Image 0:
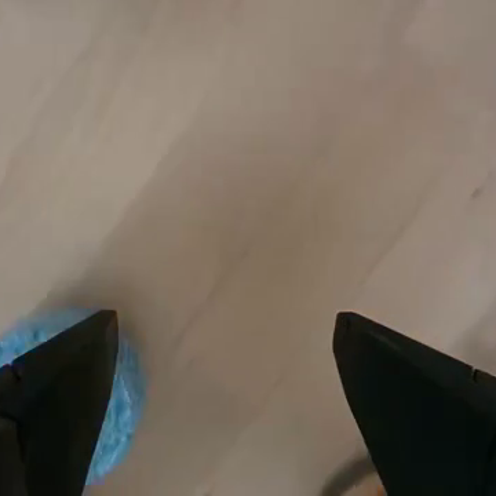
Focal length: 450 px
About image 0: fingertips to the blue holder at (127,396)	7.2cm
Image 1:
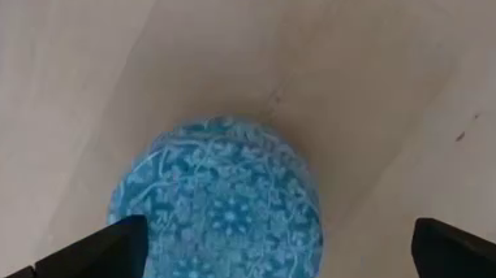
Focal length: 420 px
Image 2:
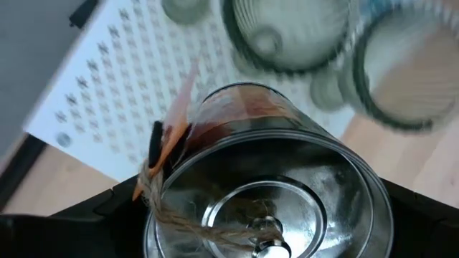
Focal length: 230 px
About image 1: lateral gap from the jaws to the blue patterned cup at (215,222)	left by 1.7cm
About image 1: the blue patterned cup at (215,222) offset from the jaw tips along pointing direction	0.8cm
